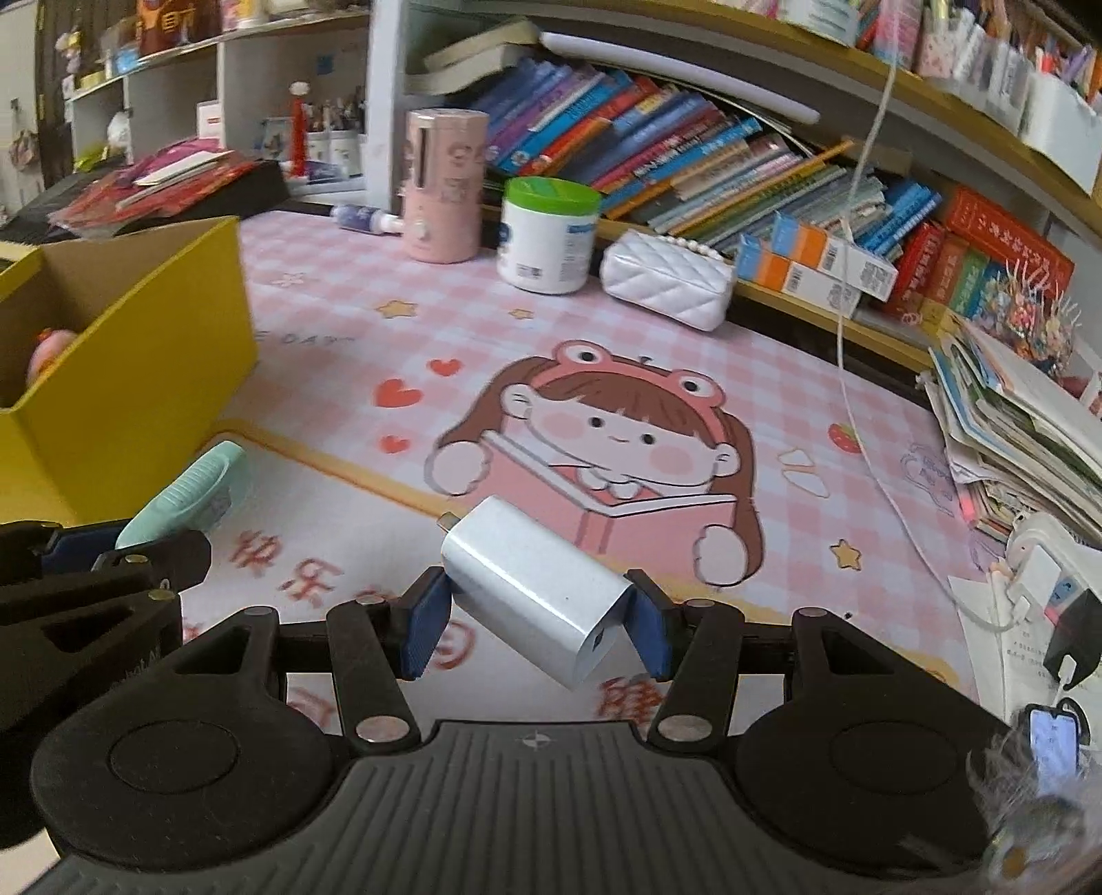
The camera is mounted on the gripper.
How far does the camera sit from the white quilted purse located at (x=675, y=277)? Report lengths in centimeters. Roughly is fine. 44 cm.
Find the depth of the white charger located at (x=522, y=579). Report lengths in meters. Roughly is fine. 0.12 m.
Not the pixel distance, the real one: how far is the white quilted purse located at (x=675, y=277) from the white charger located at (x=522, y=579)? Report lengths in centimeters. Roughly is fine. 40 cm.
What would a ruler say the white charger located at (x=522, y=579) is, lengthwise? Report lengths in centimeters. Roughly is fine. 5 cm.
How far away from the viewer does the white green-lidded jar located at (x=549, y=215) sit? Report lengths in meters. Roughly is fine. 0.43 m.
